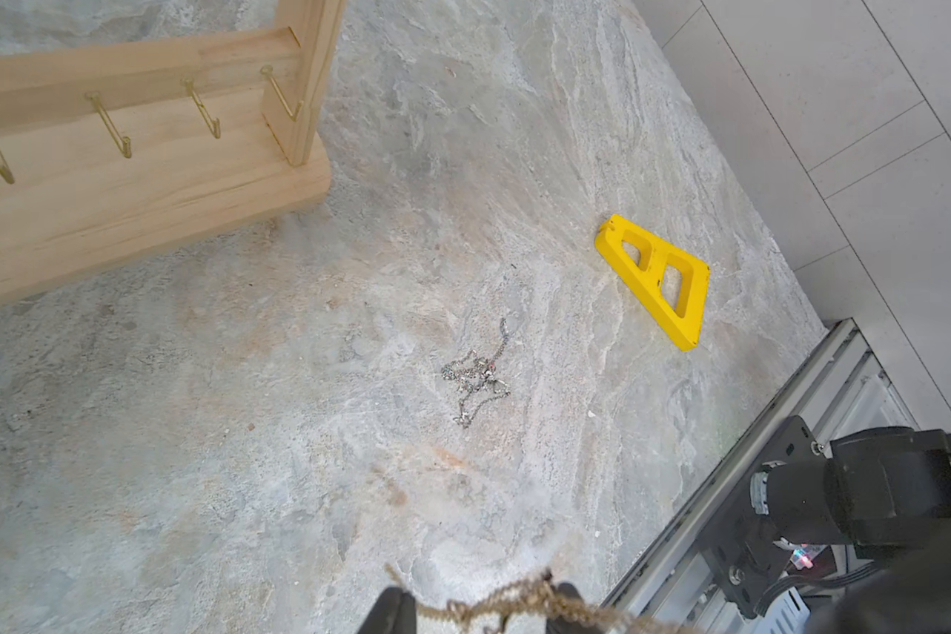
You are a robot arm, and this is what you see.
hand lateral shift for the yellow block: 17cm to the right
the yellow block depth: 47cm
